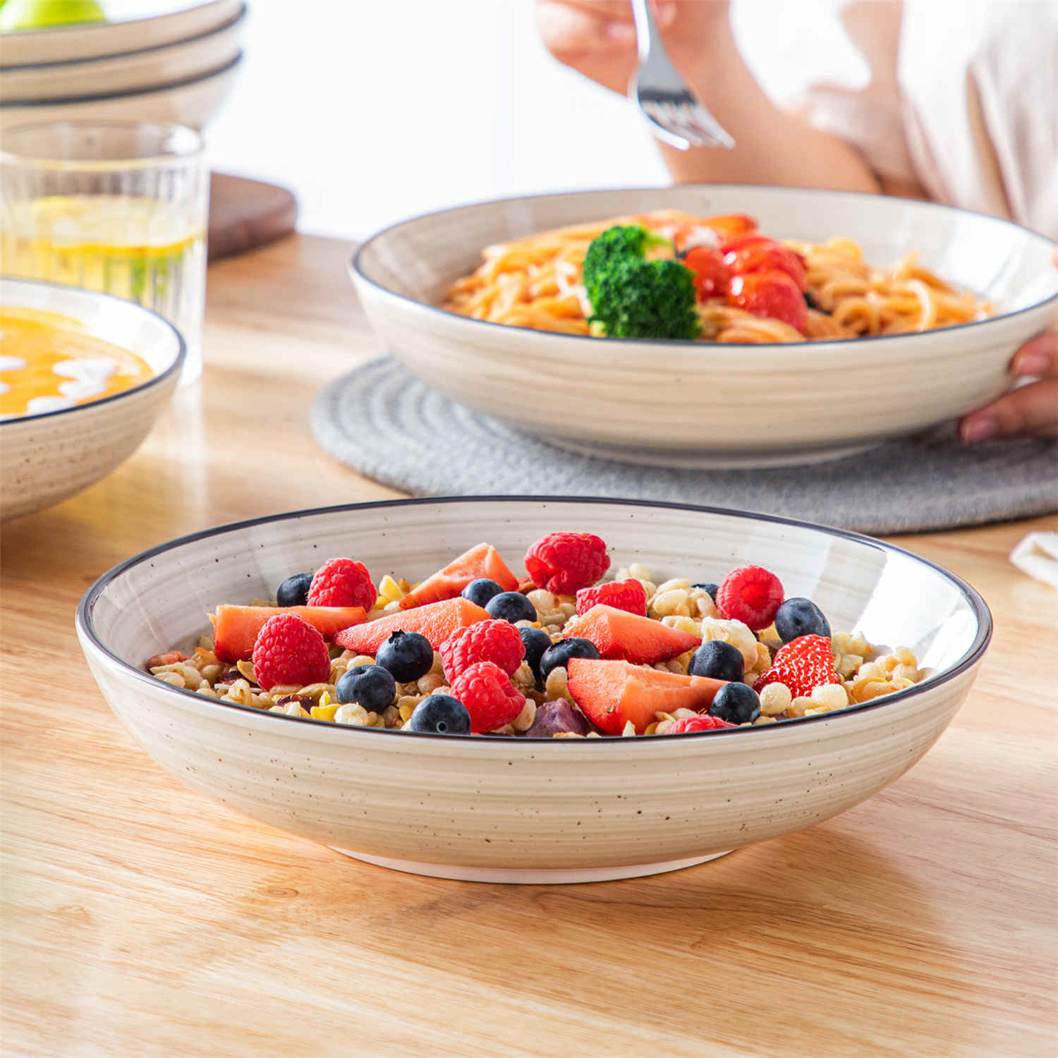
* **longest side of the bowl of granola and berries at <534, 675>:** 21cm
* **the broccoli floret at <638, 288> real width:** 4cm
* **the large beige stoneware bowl at <528, 776> len:** 19cm
* **length estimate for the sliced strawberry wedge at <634, 693>:** 3cm
